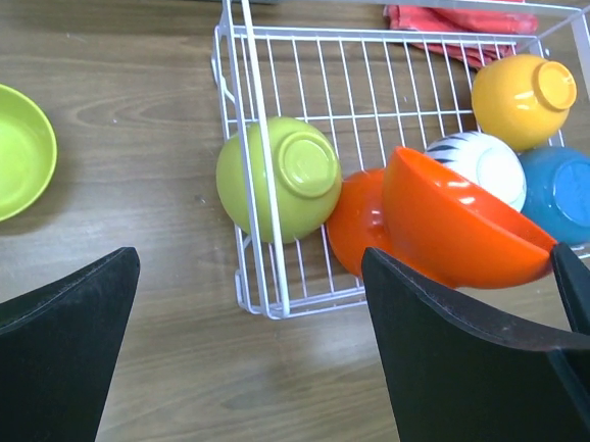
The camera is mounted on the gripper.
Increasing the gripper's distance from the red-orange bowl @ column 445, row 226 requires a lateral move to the left.
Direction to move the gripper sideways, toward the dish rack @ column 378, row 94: right.
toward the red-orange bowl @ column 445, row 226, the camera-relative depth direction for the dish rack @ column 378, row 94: closer
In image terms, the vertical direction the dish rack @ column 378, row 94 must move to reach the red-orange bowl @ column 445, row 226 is down.
